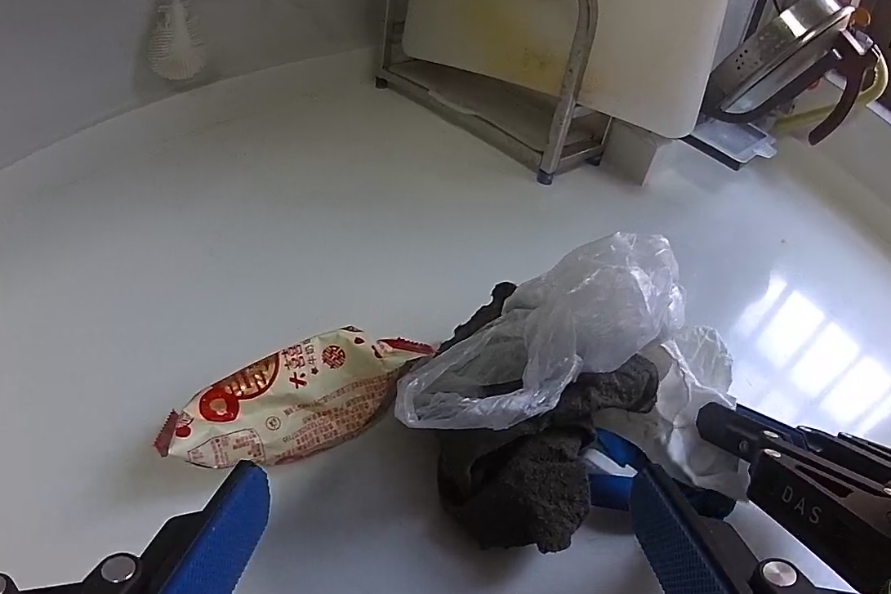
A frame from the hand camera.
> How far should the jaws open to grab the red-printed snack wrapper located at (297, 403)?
About 4.3cm
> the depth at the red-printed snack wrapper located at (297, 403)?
About 19.1cm
